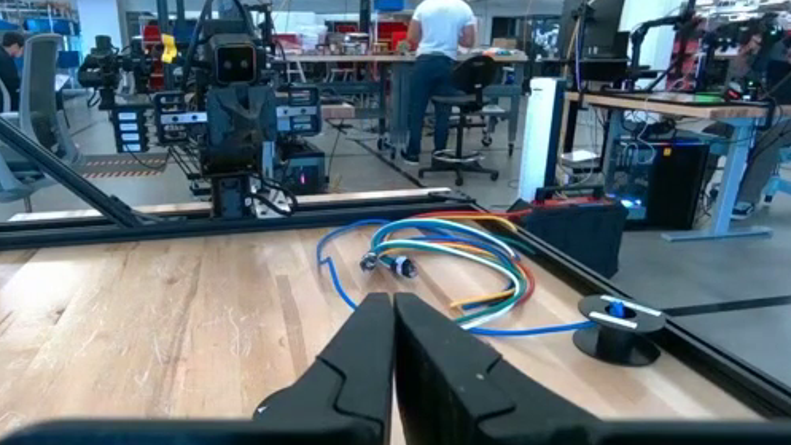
Relative to the end effector, the dark round spool falls on the right.
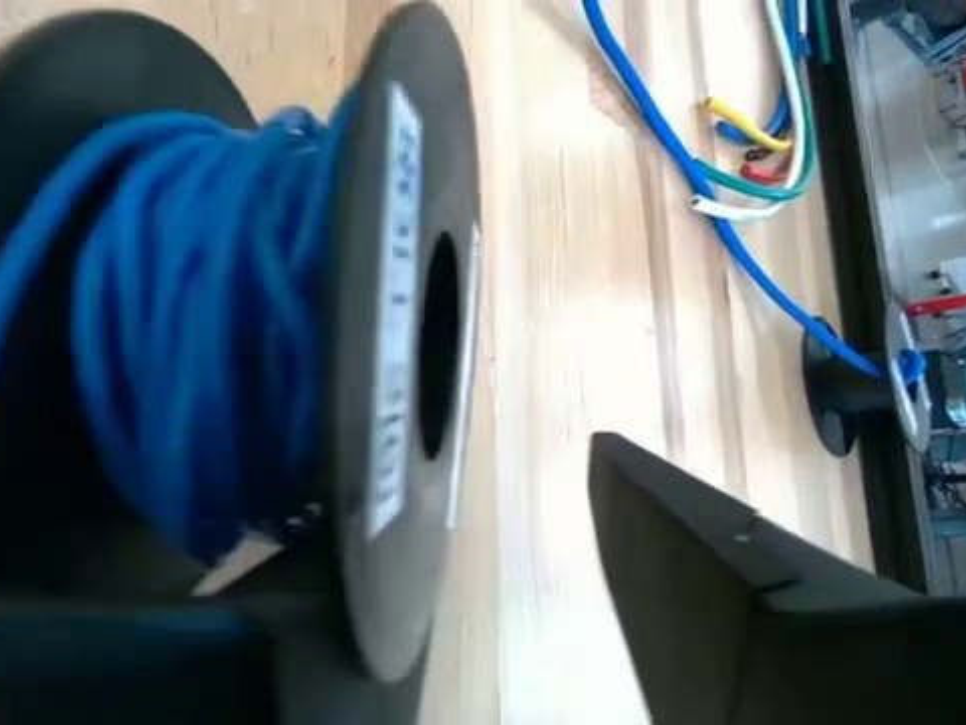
Relative to the end effector, the black spool @ (x=848, y=395) falls on the right.
